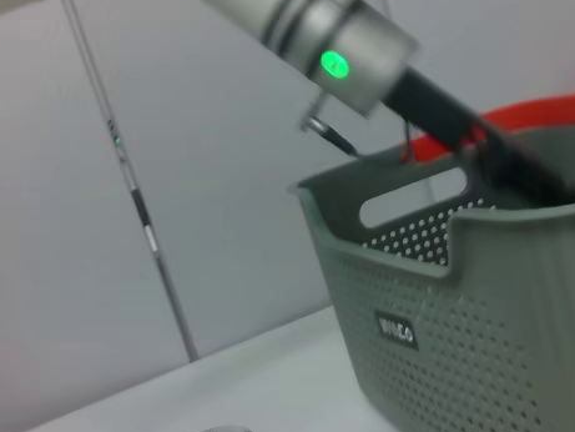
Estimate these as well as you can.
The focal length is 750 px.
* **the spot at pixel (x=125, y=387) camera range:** 892 millimetres
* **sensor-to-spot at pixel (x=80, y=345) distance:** 875 millimetres
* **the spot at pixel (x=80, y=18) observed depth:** 827 millimetres
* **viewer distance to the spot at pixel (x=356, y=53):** 480 millimetres
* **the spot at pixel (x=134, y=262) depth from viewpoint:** 879 millimetres
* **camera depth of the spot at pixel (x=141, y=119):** 859 millimetres
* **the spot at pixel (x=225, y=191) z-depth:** 896 millimetres
